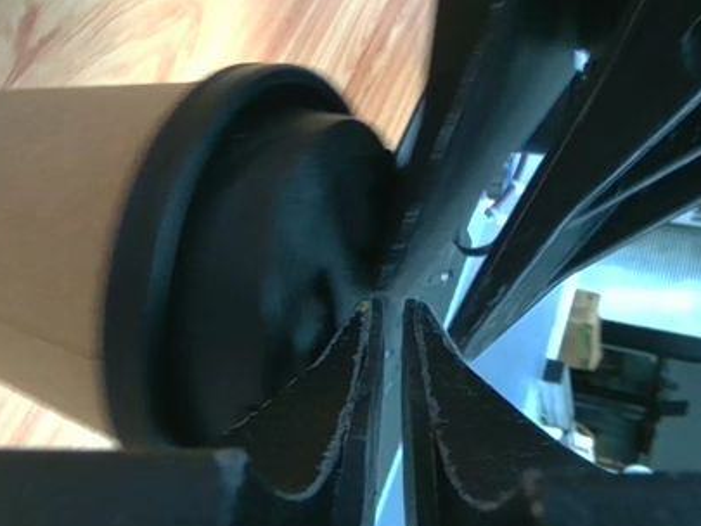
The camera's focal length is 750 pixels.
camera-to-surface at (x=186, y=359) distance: 12.4 cm.
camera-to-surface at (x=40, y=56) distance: 20.3 cm.
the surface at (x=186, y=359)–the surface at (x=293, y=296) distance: 2.0 cm.
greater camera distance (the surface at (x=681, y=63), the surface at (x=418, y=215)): The surface at (x=418, y=215).
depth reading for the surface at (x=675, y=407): 412.2 cm.
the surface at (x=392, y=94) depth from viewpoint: 40.4 cm.
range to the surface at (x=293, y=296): 12.9 cm.
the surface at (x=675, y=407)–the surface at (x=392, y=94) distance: 423.2 cm.
